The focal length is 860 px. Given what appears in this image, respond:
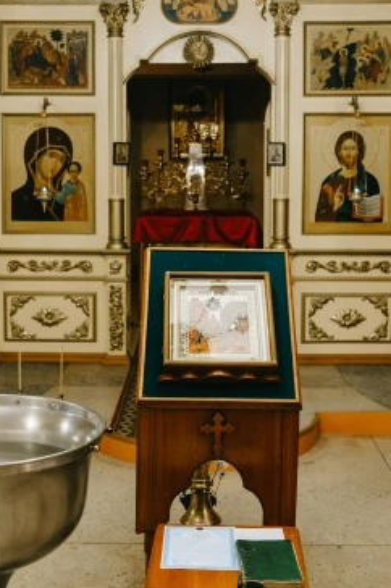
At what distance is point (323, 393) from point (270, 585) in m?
4.66

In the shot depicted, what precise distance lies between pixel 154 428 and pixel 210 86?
7.18 m

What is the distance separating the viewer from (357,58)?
301 inches

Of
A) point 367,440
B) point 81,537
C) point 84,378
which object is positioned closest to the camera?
point 81,537

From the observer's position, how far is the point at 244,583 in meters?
2.19

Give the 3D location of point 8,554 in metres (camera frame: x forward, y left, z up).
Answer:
(2.63, 0.56, -0.79)

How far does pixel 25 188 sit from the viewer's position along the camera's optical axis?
7818 mm

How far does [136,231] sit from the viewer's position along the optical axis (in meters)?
7.94

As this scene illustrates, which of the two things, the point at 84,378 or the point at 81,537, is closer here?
the point at 81,537

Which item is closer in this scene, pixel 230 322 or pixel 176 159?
pixel 230 322

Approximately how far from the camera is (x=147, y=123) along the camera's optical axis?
9663 millimetres

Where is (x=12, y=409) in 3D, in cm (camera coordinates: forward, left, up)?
(308, 66, -41)

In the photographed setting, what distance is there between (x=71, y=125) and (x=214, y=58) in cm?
141

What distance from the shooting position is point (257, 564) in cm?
231

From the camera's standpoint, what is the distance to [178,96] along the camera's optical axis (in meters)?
9.61

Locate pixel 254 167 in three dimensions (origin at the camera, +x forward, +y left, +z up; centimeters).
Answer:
(975, -67, 144)

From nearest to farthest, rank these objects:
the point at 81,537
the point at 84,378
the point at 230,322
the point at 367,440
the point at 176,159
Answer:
the point at 230,322
the point at 81,537
the point at 367,440
the point at 84,378
the point at 176,159

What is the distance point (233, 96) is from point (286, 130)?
2.15 metres

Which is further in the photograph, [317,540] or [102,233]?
[102,233]

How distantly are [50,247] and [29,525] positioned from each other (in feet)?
17.9

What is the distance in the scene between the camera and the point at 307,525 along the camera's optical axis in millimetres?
4573

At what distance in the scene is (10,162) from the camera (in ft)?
25.6

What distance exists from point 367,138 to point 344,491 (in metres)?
3.82
